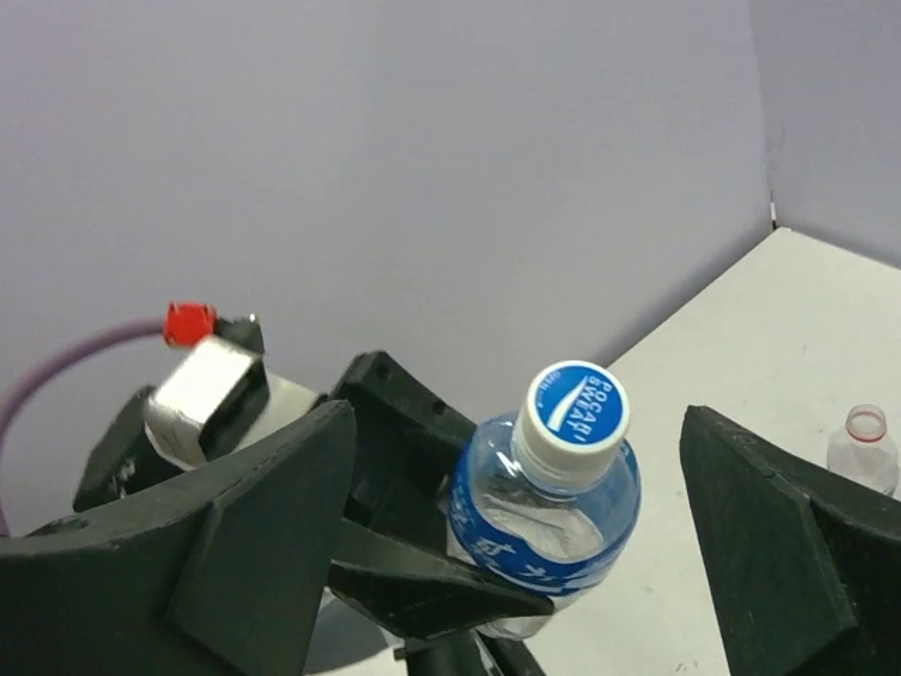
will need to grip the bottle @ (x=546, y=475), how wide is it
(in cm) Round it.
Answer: 6 cm.
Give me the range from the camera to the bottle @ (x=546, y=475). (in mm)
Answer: 180 mm.
